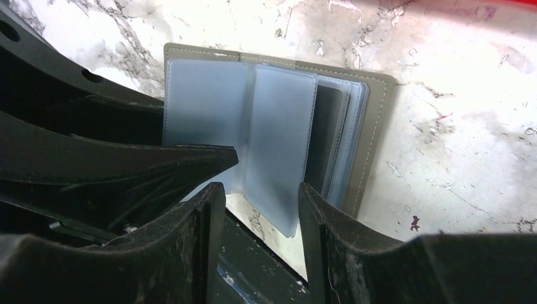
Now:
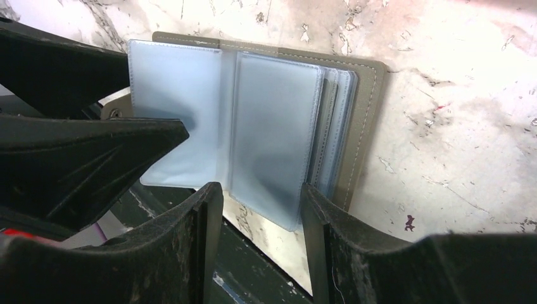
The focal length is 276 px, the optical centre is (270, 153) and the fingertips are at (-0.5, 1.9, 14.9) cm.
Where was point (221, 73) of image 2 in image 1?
[244, 85]
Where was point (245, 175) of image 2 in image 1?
[257, 178]
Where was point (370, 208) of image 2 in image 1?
[378, 208]
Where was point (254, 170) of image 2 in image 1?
[264, 173]
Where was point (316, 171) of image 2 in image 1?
[328, 173]
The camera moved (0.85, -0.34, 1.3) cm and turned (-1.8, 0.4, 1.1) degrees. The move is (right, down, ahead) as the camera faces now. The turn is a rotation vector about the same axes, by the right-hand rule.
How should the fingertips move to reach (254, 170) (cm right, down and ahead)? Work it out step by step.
Match in image 1: (264, 173)
Lens distortion: small
Without the rotation = (264, 173) rotated by (1.8, -0.4, -1.1) degrees = (262, 164)
Parallax in x = 262 − 254 = 8 px, too small to triangulate
Estimated depth ≈ 17.3 cm
Right of the camera = (x − centre x) × depth ÷ focal length = (254 − 270) × 17.3 ÷ 276 = -1.0 cm
Down from the camera = (y − centre y) × depth ÷ focal length = (170 − 153) × 17.3 ÷ 276 = 1.1 cm
Offset = (right, down, depth) − fingertips = (-1.0, 1.1, 17.3) − (-0.5, 1.9, 14.9) = (-0.5, -0.8, 2.4) cm
Is that point where the fingertips would close? no
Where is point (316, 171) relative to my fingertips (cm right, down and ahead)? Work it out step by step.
Match in image 1: (328, 173)
Lens distortion: small
Without the rotation = (328, 173) rotated by (1.8, -0.4, -1.1) degrees = (326, 163)
Parallax in x = 326 − 316 = 10 px
Pixels from centre = 326 − 270 = 56 px
Depth = (focal length × move right − pixels from centre × move ahead) ÷ parallax = (276 × 0.85 − 56 × 1.3) ÷ 10 = (234.6 − 72.8) ÷ 10 = 161.8 ÷ 10 = 16.2 cm
Right of the camera = (x − centre x) × depth ÷ focal length = (316 − 270) × 16.2 ÷ 276 = 2.7 cm
Down from the camera = (y − centre y) × depth ÷ focal length = (171 − 153) × 16.2 ÷ 276 = 1.1 cm
Offset = (right, down, depth) − fingertips = (2.7, 1.1, 16.2) − (-0.5, 1.9, 14.9) = (3.2, -0.8, 1.3) cm
Is that point where the fingertips would close? maybe
